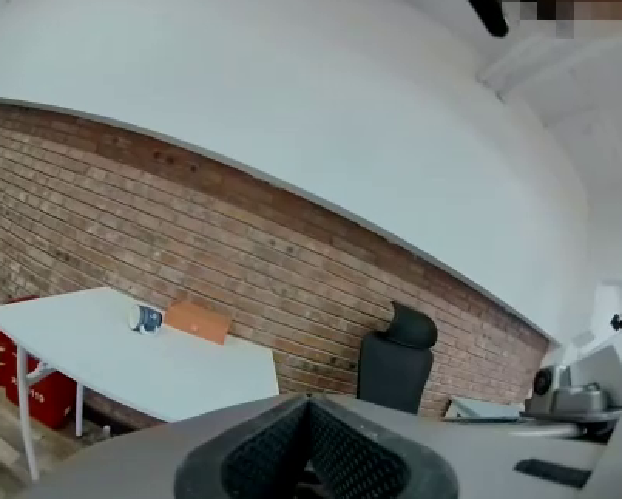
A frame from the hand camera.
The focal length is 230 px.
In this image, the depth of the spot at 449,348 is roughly 118.5 centimetres.
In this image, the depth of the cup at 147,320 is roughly 59.8 centimetres.
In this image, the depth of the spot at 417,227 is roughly 101.1 centimetres.
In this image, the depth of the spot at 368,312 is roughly 107.2 centimetres.
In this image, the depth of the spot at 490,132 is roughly 119.3 centimetres.
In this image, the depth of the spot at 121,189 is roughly 85.3 centimetres.
